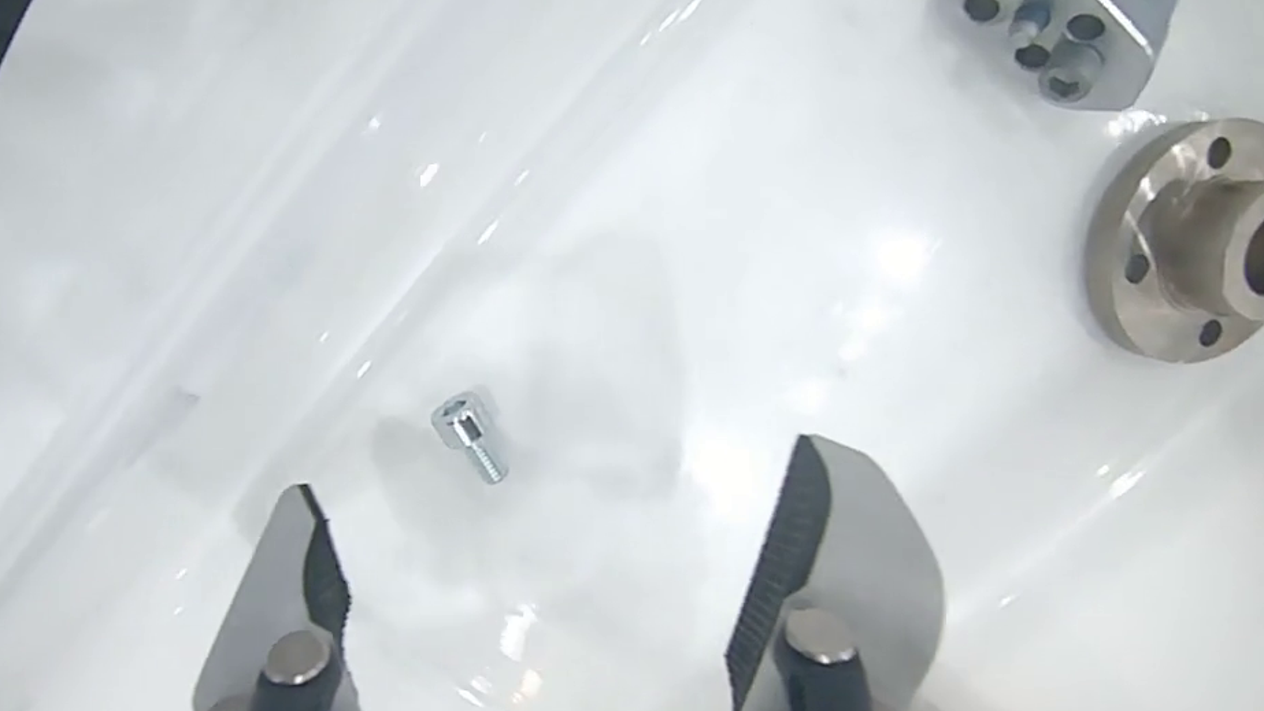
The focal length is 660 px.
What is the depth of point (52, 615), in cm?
17.6
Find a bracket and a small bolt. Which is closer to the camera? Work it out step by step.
Bracket: at (1055, 19), depth ≈ 11.6 cm
Small bolt: at (473, 437), depth ≈ 16.0 cm
Compare the depths: 11.6 < 16.0
Closer: bracket
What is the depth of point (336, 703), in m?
0.081
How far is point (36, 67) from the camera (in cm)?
12.5
